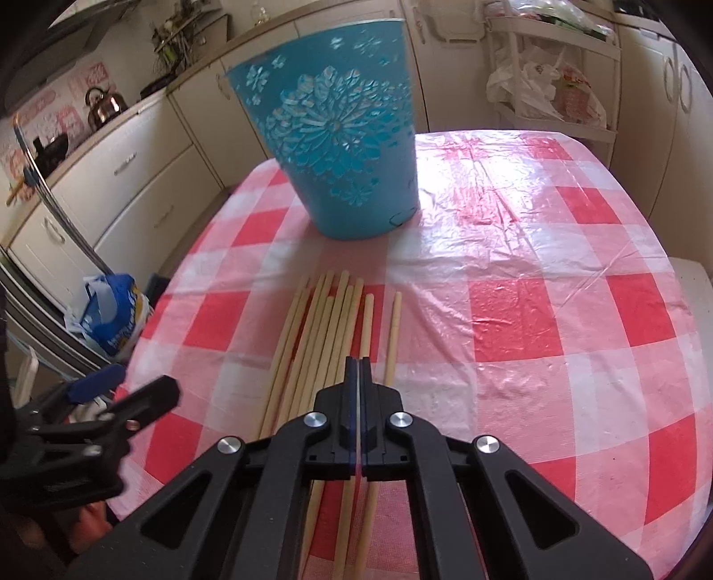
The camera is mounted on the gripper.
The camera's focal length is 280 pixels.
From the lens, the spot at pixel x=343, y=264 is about 20.7 centimetres away.
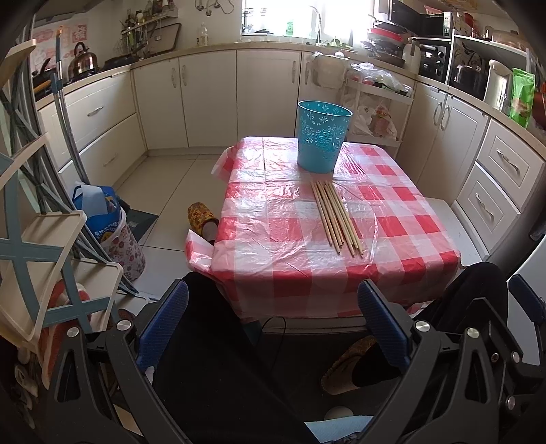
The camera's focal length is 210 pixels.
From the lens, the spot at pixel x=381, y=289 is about 31.3 centimetres away.
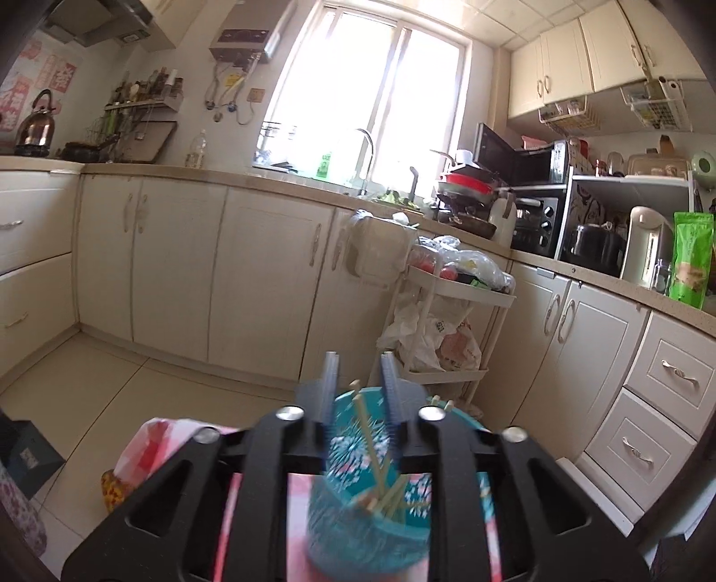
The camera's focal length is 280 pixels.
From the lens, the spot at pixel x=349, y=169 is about 142.3 centimetres away.
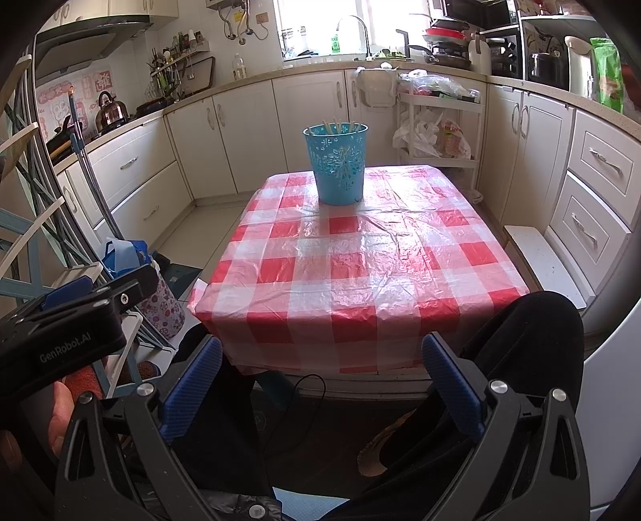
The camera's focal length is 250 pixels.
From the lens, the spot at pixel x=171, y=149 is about 126.2 centimetres away.
